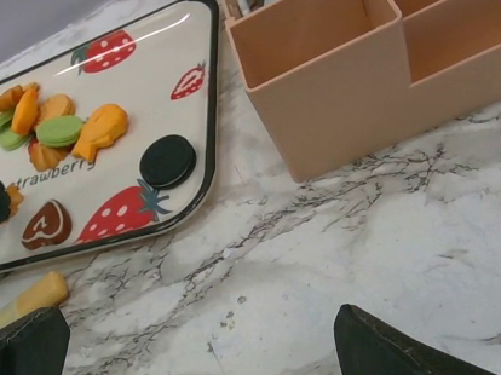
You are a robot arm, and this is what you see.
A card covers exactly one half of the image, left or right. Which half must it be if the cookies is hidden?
left
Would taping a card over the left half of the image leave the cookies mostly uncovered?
no
